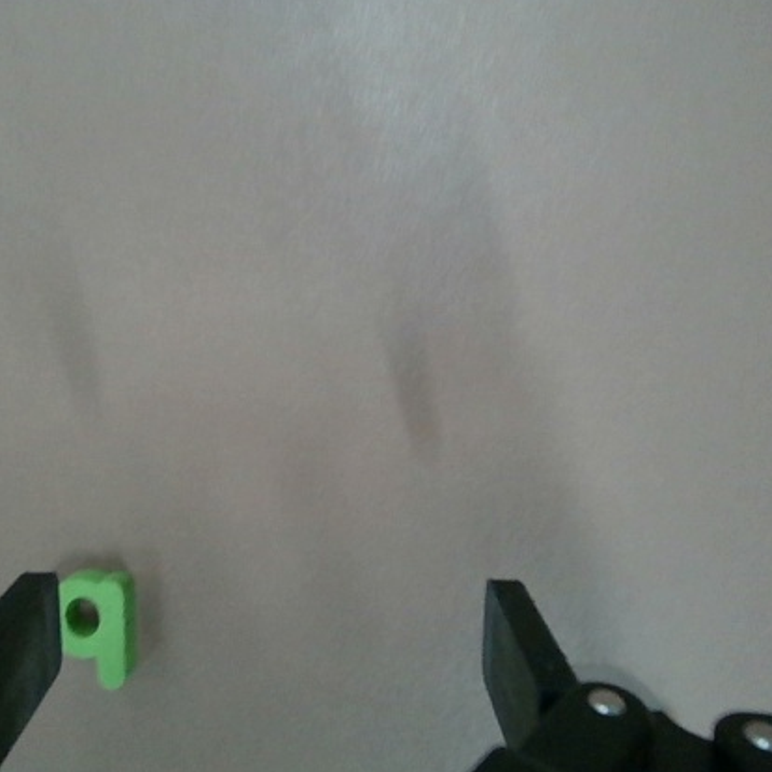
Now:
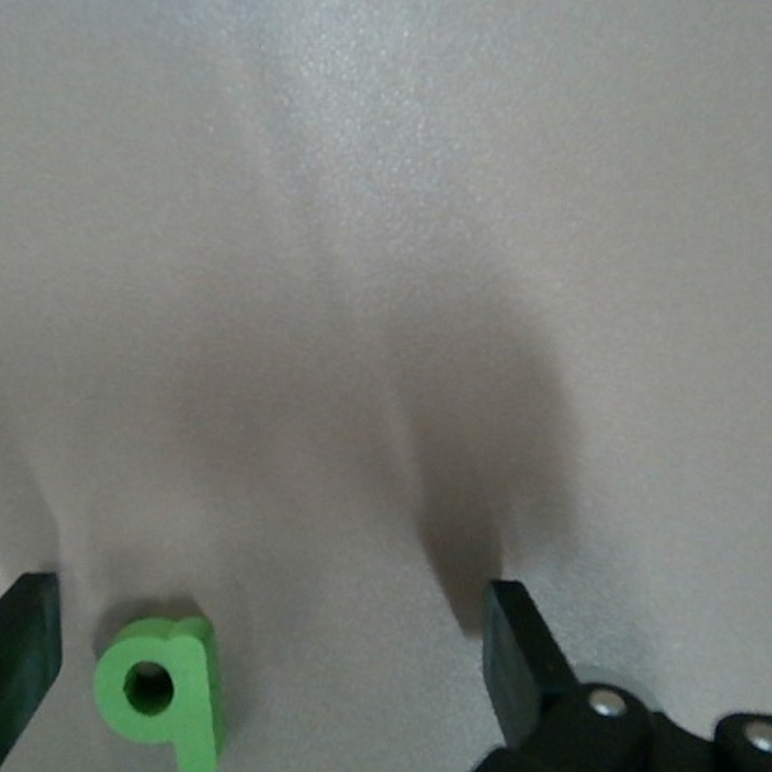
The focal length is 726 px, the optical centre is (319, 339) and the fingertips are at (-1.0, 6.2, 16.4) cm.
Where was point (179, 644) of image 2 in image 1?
[106, 588]
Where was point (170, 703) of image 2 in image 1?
[96, 630]
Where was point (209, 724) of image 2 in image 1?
[122, 648]
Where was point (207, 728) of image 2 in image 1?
[121, 650]
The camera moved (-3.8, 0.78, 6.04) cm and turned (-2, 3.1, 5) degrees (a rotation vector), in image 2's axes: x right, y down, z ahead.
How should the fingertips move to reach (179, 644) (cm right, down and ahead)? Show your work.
In image 1: (106, 588)
Lens distortion: small
Without the rotation = (106, 588) rotated by (2, -3.1, -5) degrees = (87, 583)
Shift in x = 87 − 179 = -92 px
Pixels from centre = 87 − 319 = -232 px
Depth = (focal length × move right − pixels from centre × move ahead) ÷ shift = (726 × (-3.8) − (-232) × 6.04) ÷ (-92) = (-2758.8 − (-1401.28)) ÷ (-92) = -1357.52 ÷ (-92) = 14.8 cm
Right of the camera = (x − centre x) × depth ÷ focal length = (179 − 319) × 14.8 ÷ 726 = -2.9 cm
Down from the camera = (y − centre y) × depth ÷ focal length = (644 − 339) × 14.8 ÷ 726 = 6.2 cm
From the fingertips = (right, down, depth) − fingertips = (-2.9, 6.2, 14.8) − (-1.0, 6.2, 16.4) = (-1.9, 0.0, -1.6) cm
If I closed now, would that point be between the fingertips? yes
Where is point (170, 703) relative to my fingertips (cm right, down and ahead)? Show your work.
In image 1: (96, 630)
Lens distortion: small
Without the rotation = (96, 630) rotated by (2, -3.1, -5) degrees = (81, 626)
Shift in x = 81 − 170 = -89 px
Pixels from centre = 81 − 319 = -238 px
Depth = (focal length × move right − pixels from centre × move ahead) ÷ shift = (726 × (-3.8) − (-238) × 6.04) ÷ (-89) = (-2758.8 − (-1437.52)) ÷ (-89) = -1321.28 ÷ (-89) = 14.8 cm
Right of the camera = (x − centre x) × depth ÷ focal length = (170 − 319) × 14.8 ÷ 726 = -3.0 cm
Down from the camera = (y − centre y) × depth ÷ focal length = (703 − 339) × 14.8 ÷ 726 = 7.4 cm
From the fingertips = (right, down, depth) − fingertips = (-3.0, 7.4, 14.8) − (-1.0, 6.2, 16.4) = (-2.0, 1.2, -1.6) cm
If I closed now, would that point be between the fingertips? maybe
